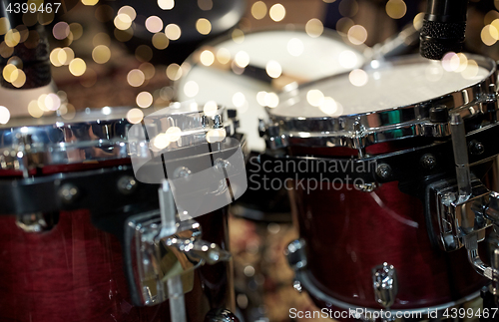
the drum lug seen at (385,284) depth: 25.5 in.
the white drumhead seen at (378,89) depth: 29.1 in.
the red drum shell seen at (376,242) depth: 26.2 in.
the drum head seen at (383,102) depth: 26.9 in.
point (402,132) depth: 24.1 in.
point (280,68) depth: 42.0 in.
